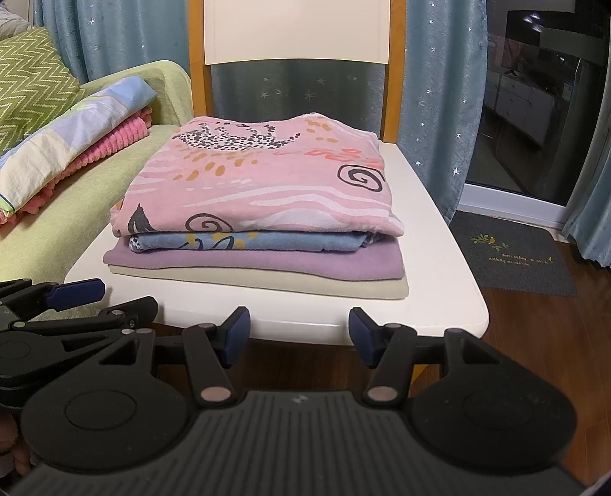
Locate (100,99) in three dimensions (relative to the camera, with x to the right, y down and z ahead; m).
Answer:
(-0.433, -0.313, 0.446)

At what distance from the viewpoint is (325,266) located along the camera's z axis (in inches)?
7.99

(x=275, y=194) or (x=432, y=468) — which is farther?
(x=275, y=194)

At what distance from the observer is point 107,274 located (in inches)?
8.78

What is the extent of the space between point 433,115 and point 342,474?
0.854 meters

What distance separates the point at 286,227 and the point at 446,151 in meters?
0.717

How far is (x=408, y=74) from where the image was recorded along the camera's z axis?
0.636m

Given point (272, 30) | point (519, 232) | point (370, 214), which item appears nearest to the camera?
point (370, 214)

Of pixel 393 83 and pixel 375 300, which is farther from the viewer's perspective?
pixel 393 83

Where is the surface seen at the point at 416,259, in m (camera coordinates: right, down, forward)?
(0.104, 0.014, 0.237)

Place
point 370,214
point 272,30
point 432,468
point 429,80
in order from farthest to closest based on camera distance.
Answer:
1. point 429,80
2. point 272,30
3. point 370,214
4. point 432,468

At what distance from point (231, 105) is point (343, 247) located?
67.7cm

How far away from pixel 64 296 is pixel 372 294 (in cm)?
22.9

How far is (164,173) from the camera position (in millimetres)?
229

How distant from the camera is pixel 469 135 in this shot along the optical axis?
0.628m

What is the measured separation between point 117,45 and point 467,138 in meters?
1.104

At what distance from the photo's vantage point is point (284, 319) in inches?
7.66

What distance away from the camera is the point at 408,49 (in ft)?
1.926

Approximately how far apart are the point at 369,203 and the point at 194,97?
422 millimetres

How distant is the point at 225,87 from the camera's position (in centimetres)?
67.9

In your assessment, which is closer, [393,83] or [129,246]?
[129,246]

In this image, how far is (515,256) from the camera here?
0.802 meters

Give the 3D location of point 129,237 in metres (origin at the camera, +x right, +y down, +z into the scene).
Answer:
(-0.162, -0.005, 0.236)
